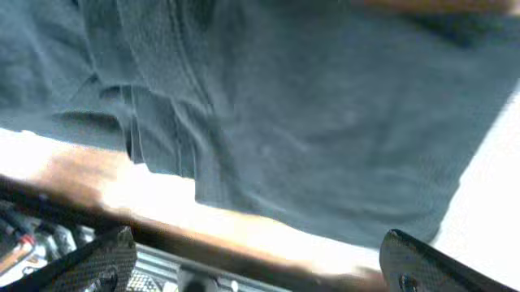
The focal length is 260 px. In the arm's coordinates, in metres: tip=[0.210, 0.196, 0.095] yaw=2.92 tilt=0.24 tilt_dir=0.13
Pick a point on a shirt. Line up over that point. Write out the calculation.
Shirt: at (309, 114)
Spot straight below the gripper: (294, 119)
Gap right in the picture ≈ 0.010 m
Gap up in the picture ≈ 0.004 m
Picture right, in the arm's axes = (cos(yaw), sin(yaw)) = (cos(2.92), sin(2.92)) = (-0.976, 0.220)
Picture up, in the arm's axes = (-sin(yaw), cos(yaw)) = (-0.220, -0.976)
Move = gap right * picture right + gap up * picture up = 0.010 * (-0.976, 0.220) + 0.004 * (-0.220, -0.976) = (-0.011, -0.002) m
New position = tip + move = (0.210, 0.196) + (-0.011, -0.002) = (0.199, 0.194) m
Distance to move = sqrt((-0.011)^2 + (-0.002)^2) = 0.011 m
Lined up to begin with (within 0.02 m)? 0.011 < 0.02, so yes
